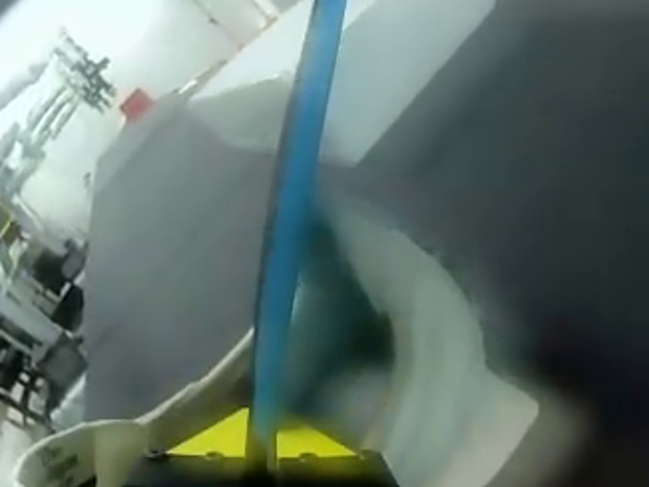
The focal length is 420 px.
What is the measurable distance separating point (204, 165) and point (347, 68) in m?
0.417

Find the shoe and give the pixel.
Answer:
(440, 376)

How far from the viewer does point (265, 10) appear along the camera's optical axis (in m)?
4.409

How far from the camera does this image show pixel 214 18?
4.140 m

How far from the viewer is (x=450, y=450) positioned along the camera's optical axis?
0.457ft

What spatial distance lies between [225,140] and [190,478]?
0.617 metres

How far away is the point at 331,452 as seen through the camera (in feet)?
0.284

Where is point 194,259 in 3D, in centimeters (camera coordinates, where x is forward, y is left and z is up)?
(45.8, 14.6, -1.8)

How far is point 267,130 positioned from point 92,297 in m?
0.450

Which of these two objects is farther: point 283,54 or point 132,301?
point 132,301

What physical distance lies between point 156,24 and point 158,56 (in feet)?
1.234

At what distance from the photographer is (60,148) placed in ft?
11.528

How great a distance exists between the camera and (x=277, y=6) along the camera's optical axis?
4.481m

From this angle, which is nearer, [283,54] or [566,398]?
[566,398]

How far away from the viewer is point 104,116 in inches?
145.96

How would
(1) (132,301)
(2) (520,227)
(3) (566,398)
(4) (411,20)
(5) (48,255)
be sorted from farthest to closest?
(5) (48,255) > (1) (132,301) > (4) (411,20) > (2) (520,227) > (3) (566,398)

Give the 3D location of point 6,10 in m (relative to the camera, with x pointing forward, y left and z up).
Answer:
(2.941, 3.176, 2.516)

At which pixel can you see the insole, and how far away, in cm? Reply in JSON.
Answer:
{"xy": [295, 203], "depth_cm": 9.5}

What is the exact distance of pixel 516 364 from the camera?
6.68 inches
